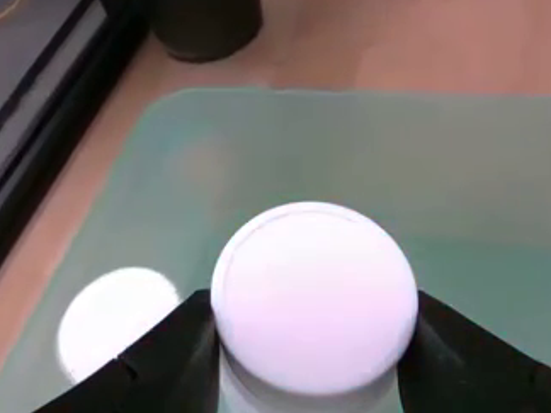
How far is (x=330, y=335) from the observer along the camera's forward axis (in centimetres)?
9.8

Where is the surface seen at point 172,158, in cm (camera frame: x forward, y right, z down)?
(21.5, -4.1, -1.9)

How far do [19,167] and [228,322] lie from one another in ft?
0.734

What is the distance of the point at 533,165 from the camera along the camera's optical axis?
7.23 inches

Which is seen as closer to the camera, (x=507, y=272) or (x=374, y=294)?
(x=374, y=294)

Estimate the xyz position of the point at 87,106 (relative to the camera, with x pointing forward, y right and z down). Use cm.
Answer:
(31.5, -11.0, -5.8)

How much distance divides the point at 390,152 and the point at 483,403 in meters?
0.136

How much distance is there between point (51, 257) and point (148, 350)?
20.6 cm

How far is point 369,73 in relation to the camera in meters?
0.296

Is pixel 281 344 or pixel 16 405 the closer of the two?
pixel 281 344

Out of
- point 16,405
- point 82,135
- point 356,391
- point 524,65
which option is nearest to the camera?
point 356,391

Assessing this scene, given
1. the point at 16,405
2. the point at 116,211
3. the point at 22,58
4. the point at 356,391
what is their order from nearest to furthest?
the point at 356,391 → the point at 16,405 → the point at 116,211 → the point at 22,58

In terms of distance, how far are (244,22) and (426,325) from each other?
269 mm

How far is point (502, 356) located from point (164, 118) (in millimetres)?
158

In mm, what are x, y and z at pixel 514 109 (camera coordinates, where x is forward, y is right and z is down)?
(169, 71, -29)

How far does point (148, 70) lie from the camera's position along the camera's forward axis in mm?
338

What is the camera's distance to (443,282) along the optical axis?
213mm

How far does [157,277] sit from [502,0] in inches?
10.25

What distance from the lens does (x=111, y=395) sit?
0.204 ft

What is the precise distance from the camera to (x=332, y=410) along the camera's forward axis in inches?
3.90

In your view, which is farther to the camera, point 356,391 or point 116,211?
point 116,211

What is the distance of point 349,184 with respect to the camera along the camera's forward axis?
216mm

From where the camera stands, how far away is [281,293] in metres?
0.102
